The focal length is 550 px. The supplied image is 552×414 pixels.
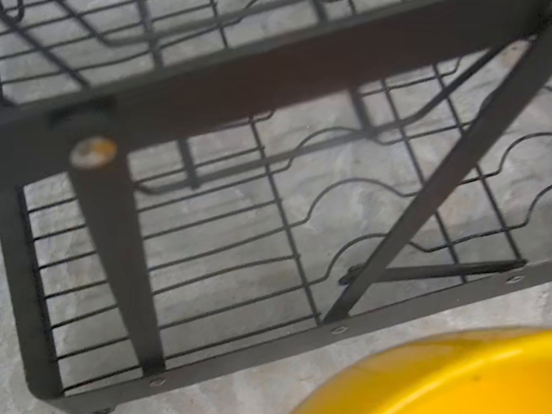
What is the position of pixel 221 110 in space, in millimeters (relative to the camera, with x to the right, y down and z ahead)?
(-11, -16, 104)

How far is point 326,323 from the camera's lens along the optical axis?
277mm

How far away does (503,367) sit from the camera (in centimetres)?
8.2

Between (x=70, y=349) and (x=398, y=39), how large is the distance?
0.270m

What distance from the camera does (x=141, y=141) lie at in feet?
0.331

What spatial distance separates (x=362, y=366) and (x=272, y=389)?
0.753 ft

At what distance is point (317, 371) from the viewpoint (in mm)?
324

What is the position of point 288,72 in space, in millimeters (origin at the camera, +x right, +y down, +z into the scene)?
(1, -21, 103)

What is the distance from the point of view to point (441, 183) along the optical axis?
0.171 metres

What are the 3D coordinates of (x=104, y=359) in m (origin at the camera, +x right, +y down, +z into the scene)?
(-0.103, 0.085, 0.310)

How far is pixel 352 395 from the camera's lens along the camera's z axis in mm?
87

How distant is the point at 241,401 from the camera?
0.311 m

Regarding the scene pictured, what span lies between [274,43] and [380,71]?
2.5 centimetres

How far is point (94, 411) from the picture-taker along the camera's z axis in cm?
29.2

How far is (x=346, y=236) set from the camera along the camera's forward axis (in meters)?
0.361

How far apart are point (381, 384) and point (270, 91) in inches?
2.05
